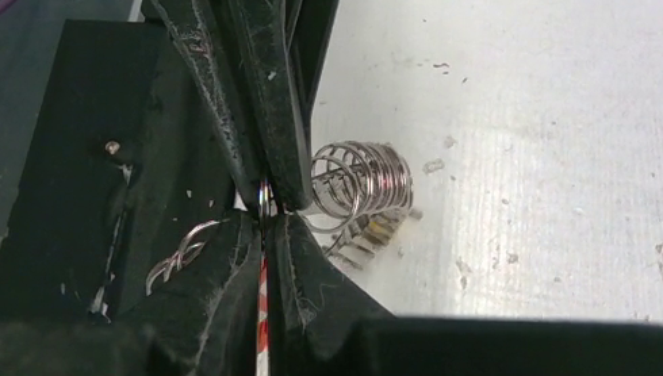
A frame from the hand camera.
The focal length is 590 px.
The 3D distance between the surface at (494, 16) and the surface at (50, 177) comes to 11.2 inches.
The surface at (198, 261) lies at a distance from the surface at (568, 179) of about 10.5 inches.
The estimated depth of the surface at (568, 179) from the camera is 12.8 inches.
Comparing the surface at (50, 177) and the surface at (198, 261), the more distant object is the surface at (50, 177).
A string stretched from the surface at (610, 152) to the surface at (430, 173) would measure 3.8 inches.
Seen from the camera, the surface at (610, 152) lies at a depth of 12.9 inches.
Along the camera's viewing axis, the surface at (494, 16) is 14.0 inches out.
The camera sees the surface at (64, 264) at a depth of 12.9 inches.
